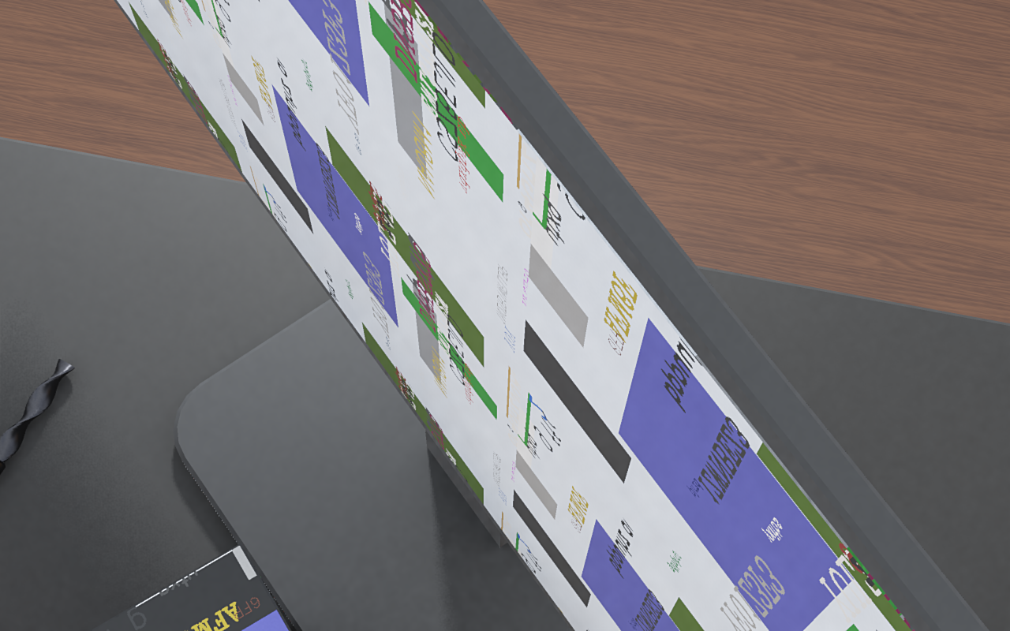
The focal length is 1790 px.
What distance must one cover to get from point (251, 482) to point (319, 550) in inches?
1.69

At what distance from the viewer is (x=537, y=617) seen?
0.756m

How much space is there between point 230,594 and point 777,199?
1.235 m

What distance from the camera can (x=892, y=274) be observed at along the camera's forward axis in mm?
1742

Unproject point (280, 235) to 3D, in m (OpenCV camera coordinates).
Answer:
(-0.104, -0.037, 0.824)

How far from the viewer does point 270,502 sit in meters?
0.771

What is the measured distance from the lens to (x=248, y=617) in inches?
23.74

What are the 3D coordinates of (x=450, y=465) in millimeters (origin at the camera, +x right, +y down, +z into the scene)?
(-23, 63, 753)

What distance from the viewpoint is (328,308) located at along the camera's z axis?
802 millimetres

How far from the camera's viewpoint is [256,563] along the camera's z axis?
0.762 m

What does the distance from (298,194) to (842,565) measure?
13.11 inches

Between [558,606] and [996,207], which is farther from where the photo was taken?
[996,207]

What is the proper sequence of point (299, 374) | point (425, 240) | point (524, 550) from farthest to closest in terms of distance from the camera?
1. point (299, 374)
2. point (524, 550)
3. point (425, 240)

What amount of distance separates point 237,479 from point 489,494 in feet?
0.580

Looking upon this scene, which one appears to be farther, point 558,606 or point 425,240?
point 558,606

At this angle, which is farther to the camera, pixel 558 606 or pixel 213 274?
pixel 213 274

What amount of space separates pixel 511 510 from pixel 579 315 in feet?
0.789

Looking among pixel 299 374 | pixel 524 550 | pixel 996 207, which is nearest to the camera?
pixel 524 550

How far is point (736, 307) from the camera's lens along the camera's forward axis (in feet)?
2.674

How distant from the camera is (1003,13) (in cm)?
184.2

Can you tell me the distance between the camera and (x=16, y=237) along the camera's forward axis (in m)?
0.822

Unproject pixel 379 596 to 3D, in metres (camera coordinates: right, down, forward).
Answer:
(-0.053, 0.119, 0.758)

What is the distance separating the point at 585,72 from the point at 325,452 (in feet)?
3.577
